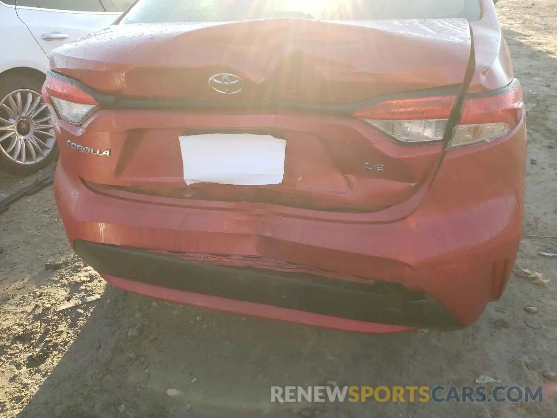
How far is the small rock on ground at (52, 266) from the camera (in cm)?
270.5
